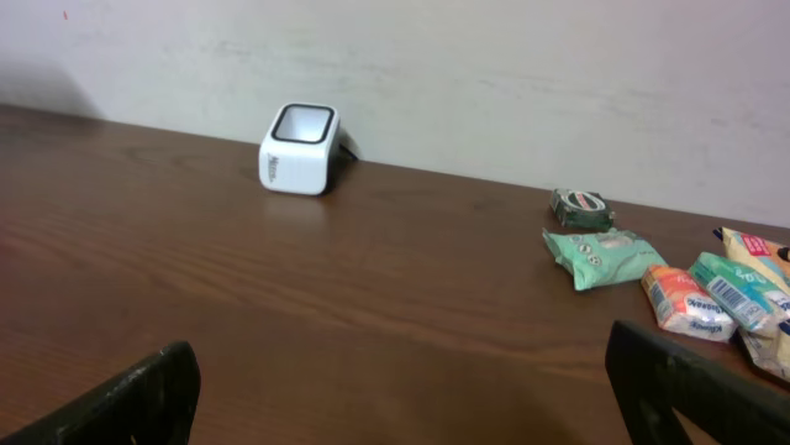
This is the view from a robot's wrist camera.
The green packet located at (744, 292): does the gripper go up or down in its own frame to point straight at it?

down

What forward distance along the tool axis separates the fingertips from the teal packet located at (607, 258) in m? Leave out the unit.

0.272

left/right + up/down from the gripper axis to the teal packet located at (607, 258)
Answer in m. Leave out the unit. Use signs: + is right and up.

[+0.212, -0.127]

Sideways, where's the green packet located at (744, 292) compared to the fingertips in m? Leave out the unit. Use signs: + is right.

+0.292

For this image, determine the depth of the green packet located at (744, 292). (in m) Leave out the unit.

0.329

